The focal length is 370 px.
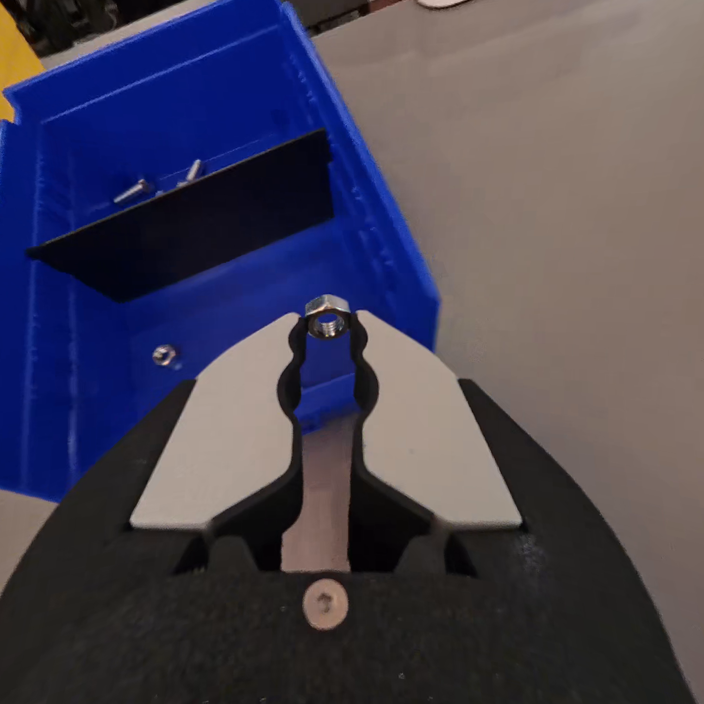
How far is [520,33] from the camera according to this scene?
347 mm

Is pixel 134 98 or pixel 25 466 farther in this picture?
pixel 134 98

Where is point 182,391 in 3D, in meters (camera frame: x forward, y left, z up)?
(0.088, 0.042, -0.009)

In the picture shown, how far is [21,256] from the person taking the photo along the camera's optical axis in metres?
0.213

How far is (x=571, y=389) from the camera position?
229 millimetres

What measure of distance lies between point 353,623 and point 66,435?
0.221 metres

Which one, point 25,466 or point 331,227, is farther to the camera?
point 331,227

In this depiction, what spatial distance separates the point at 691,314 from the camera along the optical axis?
9.32 inches

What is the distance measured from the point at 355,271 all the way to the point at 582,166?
0.187m

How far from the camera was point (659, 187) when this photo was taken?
271 mm

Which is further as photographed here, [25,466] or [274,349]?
[25,466]

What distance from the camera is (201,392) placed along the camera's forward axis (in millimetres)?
89

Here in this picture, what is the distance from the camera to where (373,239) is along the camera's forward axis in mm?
203

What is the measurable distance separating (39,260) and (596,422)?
349mm

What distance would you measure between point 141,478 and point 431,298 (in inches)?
4.67

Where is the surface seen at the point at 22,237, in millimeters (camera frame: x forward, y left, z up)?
(219, 206, 72)

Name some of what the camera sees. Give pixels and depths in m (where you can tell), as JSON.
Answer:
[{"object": "silver hex nut", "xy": [326, 318]}, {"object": "black divider", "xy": [195, 232], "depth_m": 0.251}, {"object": "blue bin", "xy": [32, 333], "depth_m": 0.201}]

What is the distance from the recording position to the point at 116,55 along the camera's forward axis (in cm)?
25.6
